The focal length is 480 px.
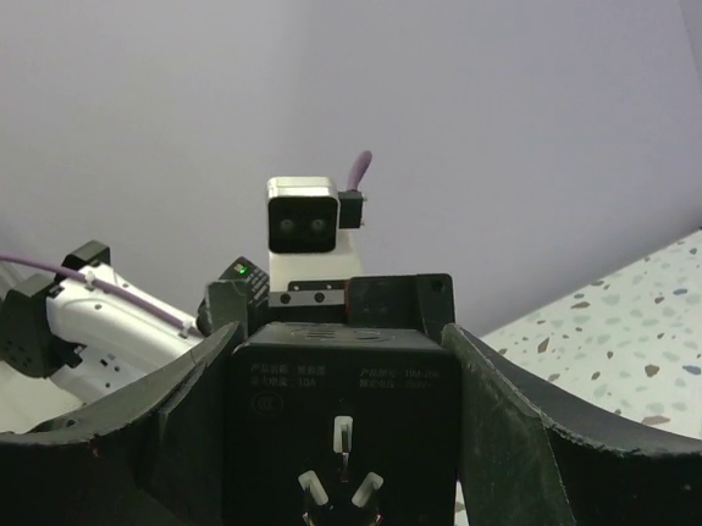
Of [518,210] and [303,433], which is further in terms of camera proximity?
[518,210]

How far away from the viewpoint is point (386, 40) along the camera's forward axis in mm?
661

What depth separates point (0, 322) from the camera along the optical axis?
42.2cm

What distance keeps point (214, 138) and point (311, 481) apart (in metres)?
0.650

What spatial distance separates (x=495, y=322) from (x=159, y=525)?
77.9cm

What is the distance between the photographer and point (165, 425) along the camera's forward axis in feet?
0.274

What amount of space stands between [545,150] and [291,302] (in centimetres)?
57.3

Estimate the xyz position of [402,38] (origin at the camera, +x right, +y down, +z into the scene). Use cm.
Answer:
(7.0, -30.5, 66.1)

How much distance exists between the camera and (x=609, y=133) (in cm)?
70.8

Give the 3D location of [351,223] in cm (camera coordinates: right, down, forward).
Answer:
(0.0, -2.3, 29.3)

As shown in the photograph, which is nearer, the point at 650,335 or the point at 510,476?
the point at 510,476

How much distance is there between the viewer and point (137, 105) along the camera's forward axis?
678 millimetres

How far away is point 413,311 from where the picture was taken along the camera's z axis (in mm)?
277

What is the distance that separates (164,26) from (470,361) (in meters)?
0.691

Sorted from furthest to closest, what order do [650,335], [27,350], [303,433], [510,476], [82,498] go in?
[650,335], [27,350], [303,433], [510,476], [82,498]

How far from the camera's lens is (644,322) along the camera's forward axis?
600 mm

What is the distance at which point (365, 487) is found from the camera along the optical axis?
0.393ft

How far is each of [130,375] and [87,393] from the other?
4.6cm

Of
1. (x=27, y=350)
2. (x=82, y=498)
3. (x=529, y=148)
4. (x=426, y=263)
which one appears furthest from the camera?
(x=426, y=263)

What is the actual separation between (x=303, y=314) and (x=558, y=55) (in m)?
0.593

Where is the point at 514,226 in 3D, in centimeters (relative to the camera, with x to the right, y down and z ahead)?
(25.6, -5.7, 75.4)

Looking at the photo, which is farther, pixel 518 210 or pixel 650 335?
pixel 518 210

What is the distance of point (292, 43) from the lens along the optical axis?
0.658 metres
